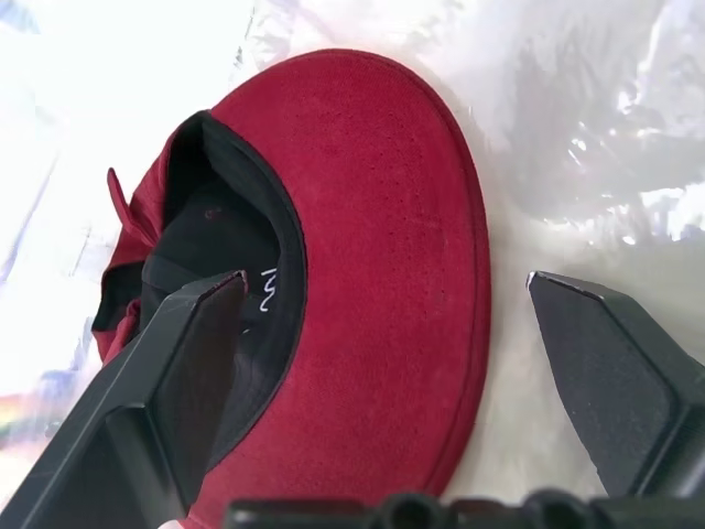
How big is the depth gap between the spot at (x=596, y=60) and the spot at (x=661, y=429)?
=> 4.0 centimeters.
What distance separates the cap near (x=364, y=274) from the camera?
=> 13.0 centimeters.
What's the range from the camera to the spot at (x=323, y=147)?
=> 15.3 centimeters.
